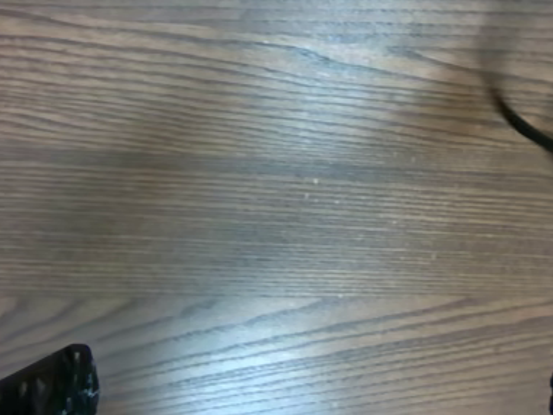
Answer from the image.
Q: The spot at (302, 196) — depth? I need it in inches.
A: About 11.7 inches.
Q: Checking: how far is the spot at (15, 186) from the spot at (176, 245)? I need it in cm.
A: About 9.5 centimeters.
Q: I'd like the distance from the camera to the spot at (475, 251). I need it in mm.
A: About 314 millimeters.
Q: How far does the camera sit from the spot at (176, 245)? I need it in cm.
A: About 29.9 centimeters.
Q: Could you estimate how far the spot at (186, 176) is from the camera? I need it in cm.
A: About 29.0 centimeters.
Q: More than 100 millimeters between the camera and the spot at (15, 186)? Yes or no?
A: Yes.
